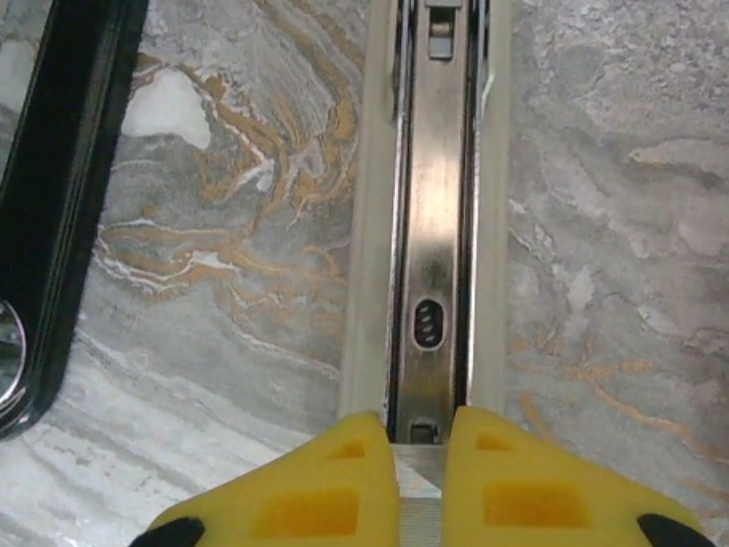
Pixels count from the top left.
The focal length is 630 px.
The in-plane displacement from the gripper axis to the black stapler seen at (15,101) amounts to 83 millimeters to the left and 38 millimeters up.
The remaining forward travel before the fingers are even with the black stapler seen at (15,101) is 56 millimeters.
